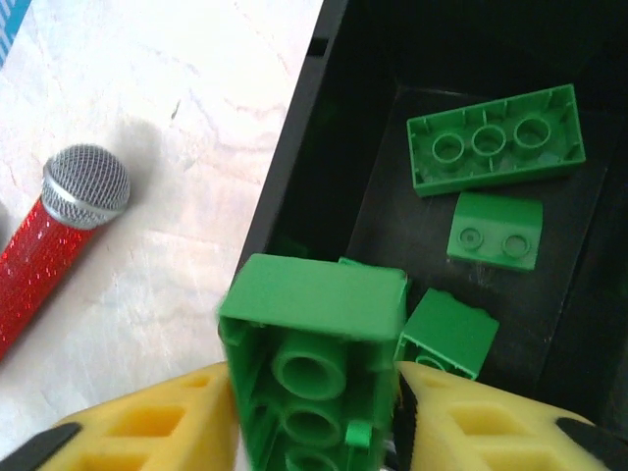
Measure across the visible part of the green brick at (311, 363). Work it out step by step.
Actual size ≈ 3.2 cm
Endpoints: (228, 361), (395, 367)
Size in the image = √((395 - 228)² + (367 - 361)²) = 167 px
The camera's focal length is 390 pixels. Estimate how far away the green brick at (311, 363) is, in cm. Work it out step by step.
Depth = focal length · actual size / size in the image = 390 · 3.2 / 167 = 7.5 cm
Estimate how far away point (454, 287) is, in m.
0.178
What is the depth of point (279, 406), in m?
0.084
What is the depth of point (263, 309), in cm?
7.1
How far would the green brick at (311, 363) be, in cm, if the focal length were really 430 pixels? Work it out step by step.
Depth = focal length · actual size / size in the image = 430 · 3.2 / 167 = 8.2 cm
